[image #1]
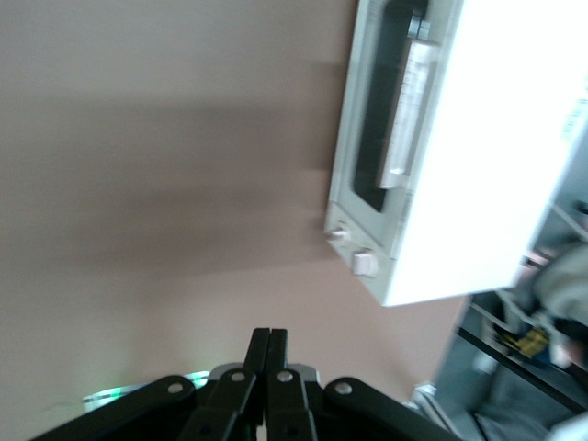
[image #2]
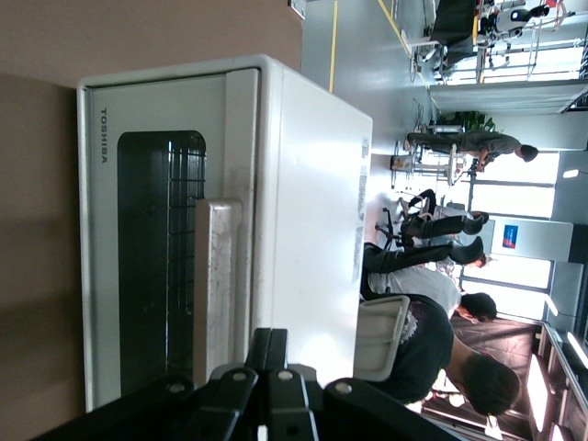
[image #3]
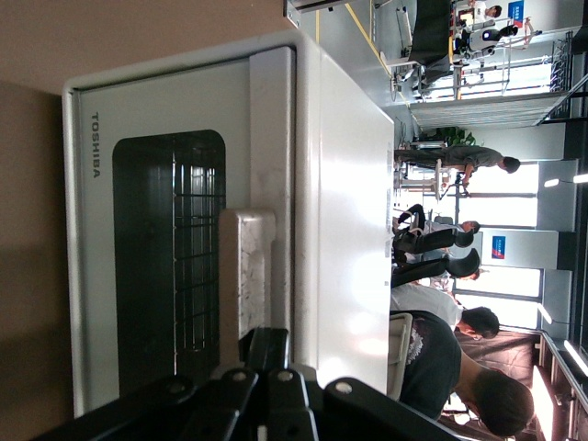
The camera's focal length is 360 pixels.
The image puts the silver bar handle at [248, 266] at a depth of 15.1 cm.
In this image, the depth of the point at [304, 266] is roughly 16.7 cm.
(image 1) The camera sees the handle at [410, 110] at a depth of 31.9 cm.
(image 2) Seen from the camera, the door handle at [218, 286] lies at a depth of 19.9 cm.
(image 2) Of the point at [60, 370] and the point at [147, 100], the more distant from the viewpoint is the point at [60, 370].
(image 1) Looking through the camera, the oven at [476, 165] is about 35.6 cm away.
